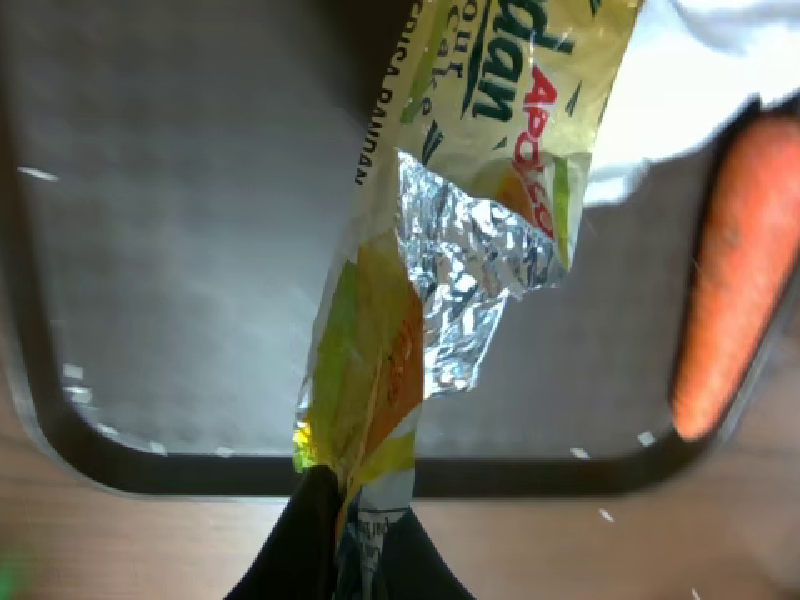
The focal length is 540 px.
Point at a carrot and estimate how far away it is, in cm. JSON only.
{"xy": [774, 169], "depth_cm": 17.3}
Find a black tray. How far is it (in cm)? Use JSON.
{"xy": [194, 124], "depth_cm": 18.0}
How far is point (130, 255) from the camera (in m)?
0.200
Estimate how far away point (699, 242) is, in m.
0.211
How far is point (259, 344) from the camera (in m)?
0.219
